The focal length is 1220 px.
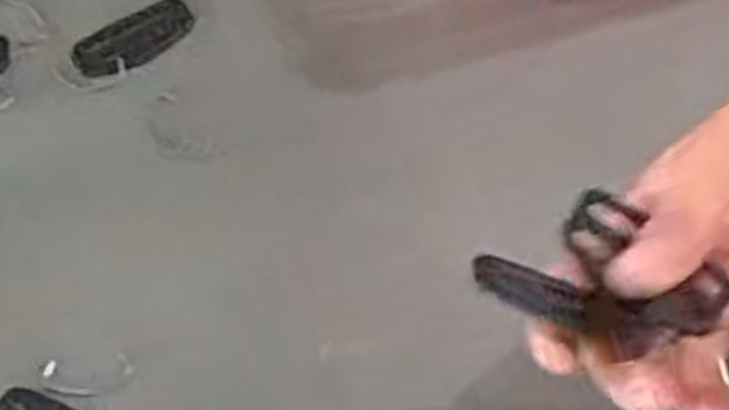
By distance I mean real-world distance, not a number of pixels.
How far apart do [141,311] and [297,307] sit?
6.6 cm

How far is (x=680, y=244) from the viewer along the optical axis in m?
0.345

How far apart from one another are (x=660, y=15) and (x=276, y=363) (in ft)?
0.812

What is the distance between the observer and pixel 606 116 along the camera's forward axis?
1.833ft

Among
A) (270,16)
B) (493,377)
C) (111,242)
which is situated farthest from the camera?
(270,16)

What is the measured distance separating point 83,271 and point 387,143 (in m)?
0.147

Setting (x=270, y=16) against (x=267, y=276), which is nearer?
(x=267, y=276)

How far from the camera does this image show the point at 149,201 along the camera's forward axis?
0.549 metres

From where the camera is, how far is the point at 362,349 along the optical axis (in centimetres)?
50.4

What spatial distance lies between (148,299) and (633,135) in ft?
0.753

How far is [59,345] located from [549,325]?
239mm

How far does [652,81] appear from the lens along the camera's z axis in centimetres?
56.2

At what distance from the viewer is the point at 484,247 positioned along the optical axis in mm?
521

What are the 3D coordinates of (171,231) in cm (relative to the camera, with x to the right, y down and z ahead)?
(-8.5, 1.2, 53.8)

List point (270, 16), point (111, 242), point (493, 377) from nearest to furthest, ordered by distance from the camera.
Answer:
point (493, 377) < point (111, 242) < point (270, 16)

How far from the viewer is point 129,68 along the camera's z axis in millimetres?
589

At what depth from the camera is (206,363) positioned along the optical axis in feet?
1.653

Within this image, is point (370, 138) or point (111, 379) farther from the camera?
point (370, 138)

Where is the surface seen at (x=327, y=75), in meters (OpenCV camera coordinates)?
(-0.018, -0.062, 0.582)

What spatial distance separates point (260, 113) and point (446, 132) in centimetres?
8.7

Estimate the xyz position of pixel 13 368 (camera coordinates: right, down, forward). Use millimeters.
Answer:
(-147, 68, 512)

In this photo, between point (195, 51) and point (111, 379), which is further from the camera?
point (195, 51)

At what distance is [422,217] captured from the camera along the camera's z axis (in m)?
0.533
